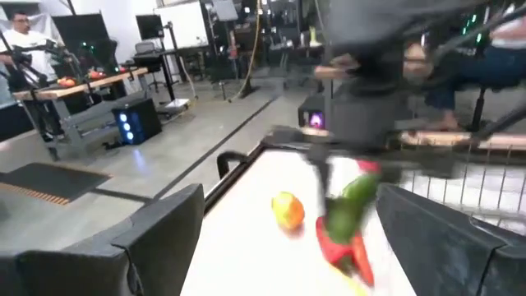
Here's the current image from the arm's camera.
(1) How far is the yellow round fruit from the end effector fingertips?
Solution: 0.386 m.
